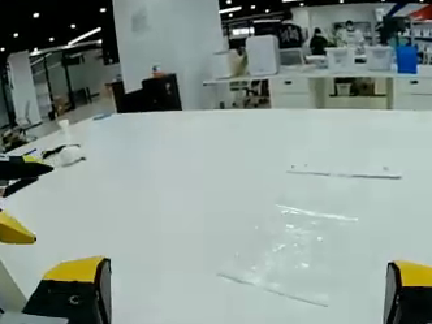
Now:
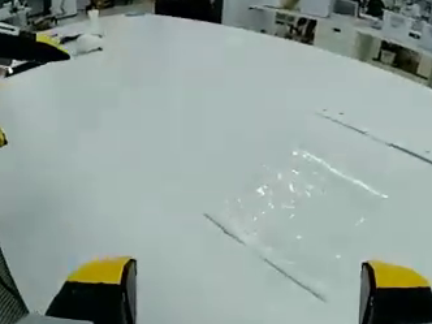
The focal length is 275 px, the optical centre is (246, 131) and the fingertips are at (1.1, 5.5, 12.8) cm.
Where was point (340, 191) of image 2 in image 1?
[323, 227]
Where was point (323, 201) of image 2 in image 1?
[311, 237]
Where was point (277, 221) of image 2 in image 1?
[277, 262]
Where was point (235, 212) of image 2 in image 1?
[239, 264]
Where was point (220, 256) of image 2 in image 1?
[239, 298]
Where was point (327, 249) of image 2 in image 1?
[322, 270]
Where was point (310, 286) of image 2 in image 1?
[316, 300]
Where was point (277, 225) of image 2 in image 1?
[278, 265]
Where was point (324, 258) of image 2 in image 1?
[321, 277]
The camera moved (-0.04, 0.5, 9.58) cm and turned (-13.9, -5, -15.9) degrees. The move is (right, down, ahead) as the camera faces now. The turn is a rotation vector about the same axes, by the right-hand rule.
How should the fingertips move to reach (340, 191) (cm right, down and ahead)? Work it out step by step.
Same point in image 1: (323, 227)
Lens distortion: too large to triangulate
Depth ≈ 36.3 cm
Right of the camera ≈ 13.2 cm
Down from the camera ≈ 8.5 cm
From the fingertips = (right, down, depth) - fingertips = (13.2, 8.5, 36.3) - (1.1, 5.5, 12.8) = (12.1, 3.0, 23.5) cm
Would closing now pinch that exact spot? no
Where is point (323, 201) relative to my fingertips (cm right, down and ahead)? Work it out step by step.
Same point in image 1: (311, 237)
Lens distortion: too large to triangulate
Depth ≈ 34.4 cm
Right of the camera ≈ 10.2 cm
Down from the camera ≈ 9.2 cm
From the fingertips = (right, down, depth) - fingertips = (10.2, 9.2, 34.4) - (1.1, 5.5, 12.8) = (9.1, 3.7, 21.6) cm
Would closing now pinch that exact spot? no
